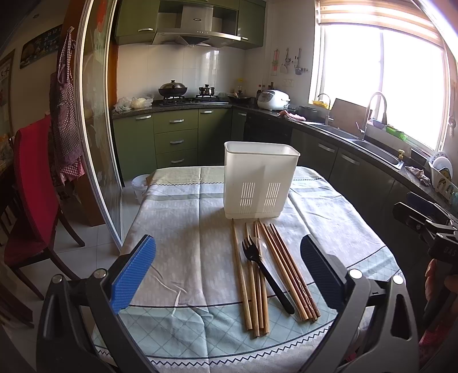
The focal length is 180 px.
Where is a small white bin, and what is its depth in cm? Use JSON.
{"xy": [258, 170], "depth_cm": 32.1}
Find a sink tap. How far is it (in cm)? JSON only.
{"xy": [326, 121], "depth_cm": 128.1}
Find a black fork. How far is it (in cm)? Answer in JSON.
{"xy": [252, 253], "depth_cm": 29.5}
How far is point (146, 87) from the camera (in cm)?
168.9
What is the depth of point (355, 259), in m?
0.284
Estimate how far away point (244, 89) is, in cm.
218.1
